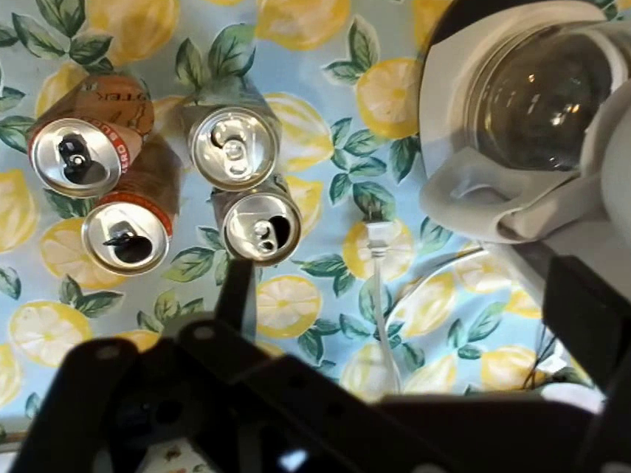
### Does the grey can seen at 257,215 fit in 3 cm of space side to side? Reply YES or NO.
NO

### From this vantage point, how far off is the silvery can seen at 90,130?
33.1 cm

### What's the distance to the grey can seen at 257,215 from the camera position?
35.8 cm

